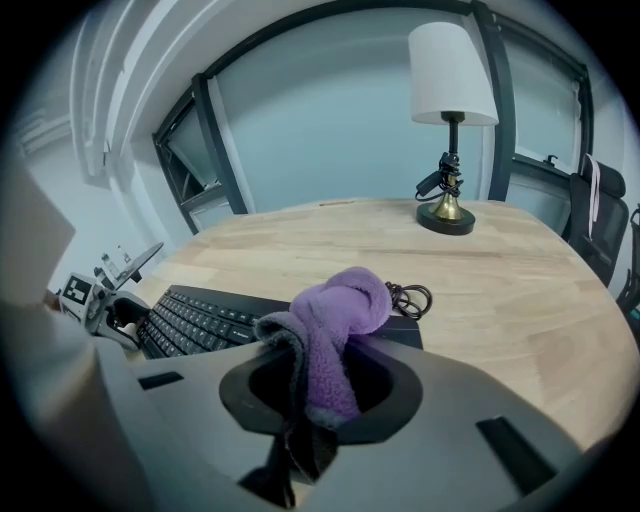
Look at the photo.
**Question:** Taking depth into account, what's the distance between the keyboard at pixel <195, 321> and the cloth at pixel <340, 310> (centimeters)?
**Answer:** around 19.6 centimeters

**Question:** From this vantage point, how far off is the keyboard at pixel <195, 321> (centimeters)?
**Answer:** around 15.4 centimeters

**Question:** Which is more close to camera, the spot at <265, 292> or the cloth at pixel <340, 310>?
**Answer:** the cloth at pixel <340, 310>

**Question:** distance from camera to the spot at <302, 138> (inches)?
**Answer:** around 27.6 inches

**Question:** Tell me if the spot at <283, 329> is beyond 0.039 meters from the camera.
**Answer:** yes

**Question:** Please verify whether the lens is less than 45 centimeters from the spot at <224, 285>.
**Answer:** yes

